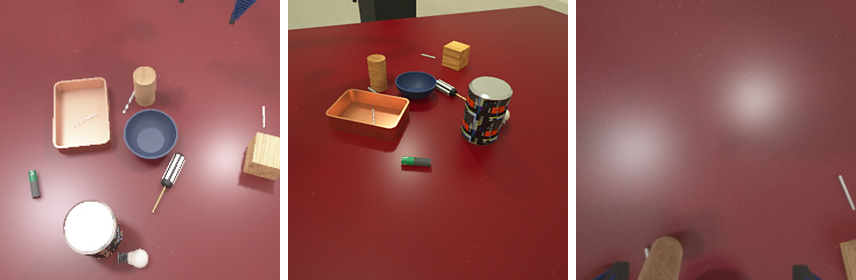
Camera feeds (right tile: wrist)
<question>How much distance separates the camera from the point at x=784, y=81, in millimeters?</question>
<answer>270 millimeters.</answer>
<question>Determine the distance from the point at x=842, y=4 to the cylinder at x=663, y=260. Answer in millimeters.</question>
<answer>340 millimeters.</answer>
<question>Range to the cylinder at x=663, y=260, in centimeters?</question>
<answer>24.6 centimeters.</answer>
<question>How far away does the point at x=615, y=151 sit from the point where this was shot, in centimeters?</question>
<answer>27.6 centimeters.</answer>
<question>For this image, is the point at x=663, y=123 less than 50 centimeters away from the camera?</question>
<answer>Yes.</answer>
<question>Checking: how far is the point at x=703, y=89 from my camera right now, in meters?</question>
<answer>0.269 meters.</answer>
